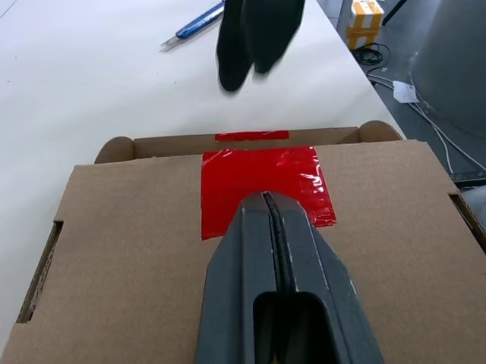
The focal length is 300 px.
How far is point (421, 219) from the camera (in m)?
0.103
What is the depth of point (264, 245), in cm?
6.5
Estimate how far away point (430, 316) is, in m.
0.083
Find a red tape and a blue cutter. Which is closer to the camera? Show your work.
Red tape: at (262, 186), depth ≈ 11.6 cm
Blue cutter: at (199, 21), depth ≈ 33.8 cm
Comparison: 11.6 < 33.8
Answer: red tape
